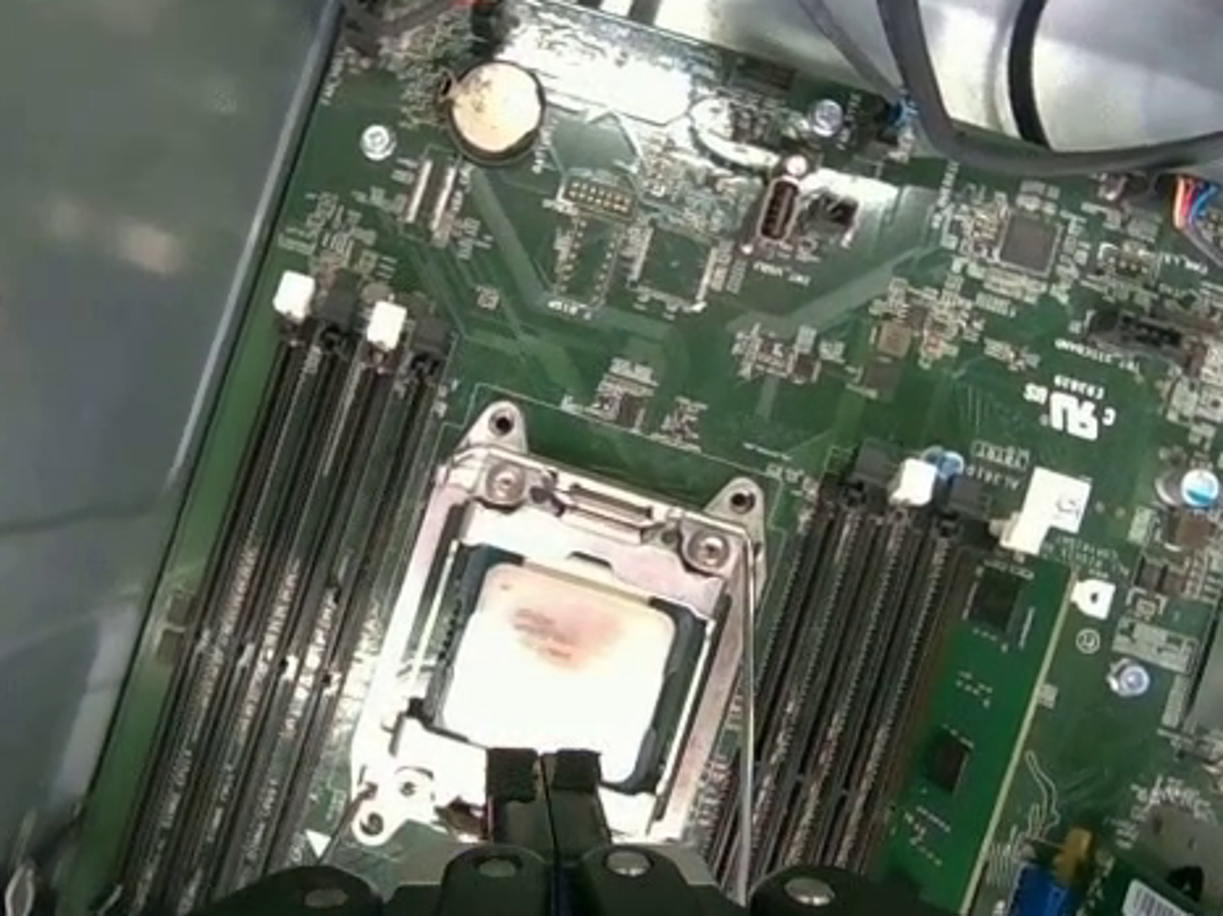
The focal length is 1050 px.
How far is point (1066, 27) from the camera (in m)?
0.24
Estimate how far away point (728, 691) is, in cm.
22.9
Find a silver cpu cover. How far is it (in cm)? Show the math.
Pixel: (573, 607)
Edges: (395, 611), (727, 709)
Size in the image = sqrt((727 - 395)^2 + (709 - 611)^2) = 346 px
Physical size ≈ 7.6 cm
Depth = focal length * physical size / size in the image = 1050 * 7.6 / 346 = 23.1 cm
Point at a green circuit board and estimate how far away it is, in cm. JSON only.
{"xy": [678, 355], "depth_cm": 23.3}
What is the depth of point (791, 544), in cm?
23.0
